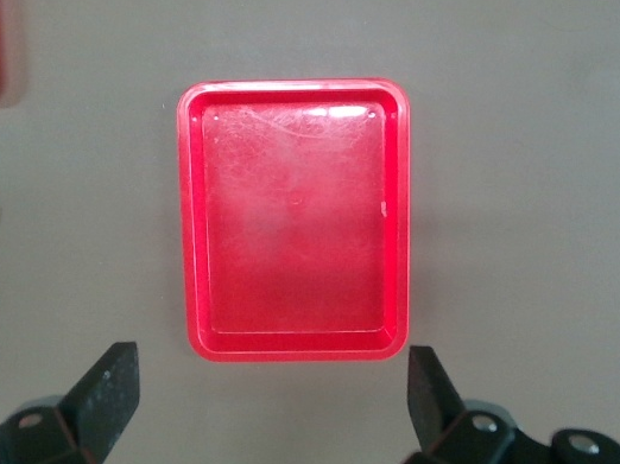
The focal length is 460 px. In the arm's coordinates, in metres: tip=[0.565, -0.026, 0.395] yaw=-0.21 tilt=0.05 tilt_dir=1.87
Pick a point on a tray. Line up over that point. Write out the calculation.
Tray: pixel (293, 167)
Where the gripper would land: (303, 212)
Error right in the picture ≈ -0.011 m
Error up in the picture ≈ 0.055 m
Picture right, in the arm's axes = (cos(yaw), sin(yaw)) = (cos(-0.21), sin(-0.21)) = (0.978, -0.208)
Picture up, in the arm's axes = (-sin(yaw), cos(yaw)) = (0.208, 0.978)
Move = error right × picture right + error up × picture up = -0.011 × (0.978, -0.208) + 0.055 × (0.208, 0.978) = (0.001, 0.056) m
Goal = tip + move = (0.565, -0.026) + (0.001, 0.056) = (0.566, 0.030) m
Distance to move = √(0.001² + 0.056²) = 0.056 m
Lined up to begin with (within 0.02 m)? 0.056 ≥ 0.02, so no
